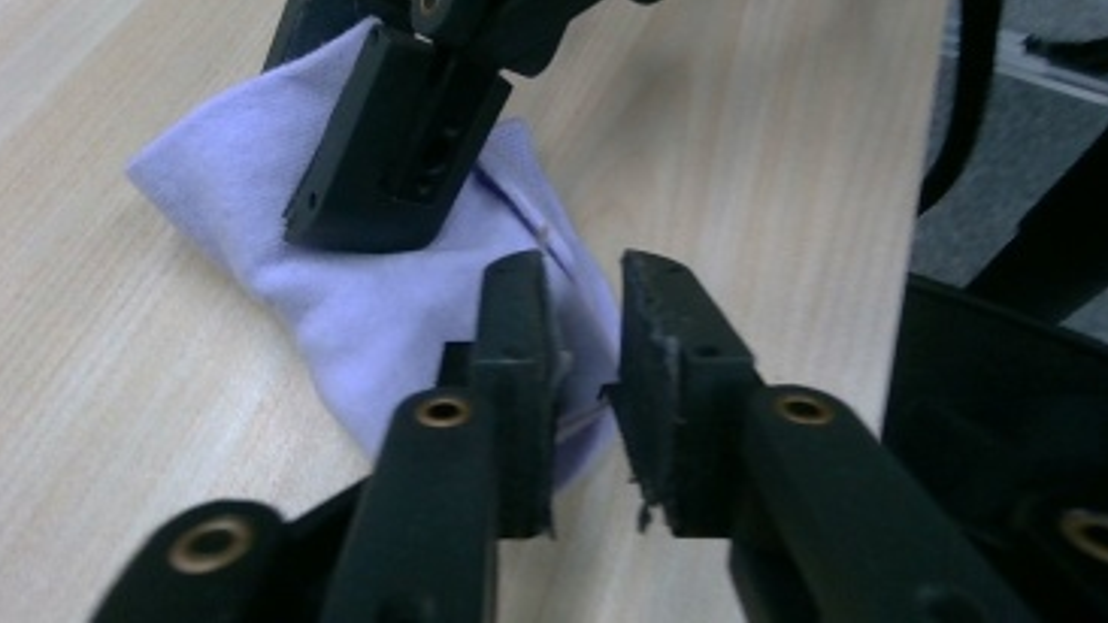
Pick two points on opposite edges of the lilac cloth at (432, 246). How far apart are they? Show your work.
Actual span ≈ 5.3 cm
Edges: (307, 355), (534, 159)
Span in pixels = sqrt((534 - 307)^2 + (355 - 159)^2) = 300 px
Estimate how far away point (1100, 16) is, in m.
1.009
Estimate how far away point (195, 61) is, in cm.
15.5
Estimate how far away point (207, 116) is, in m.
0.111
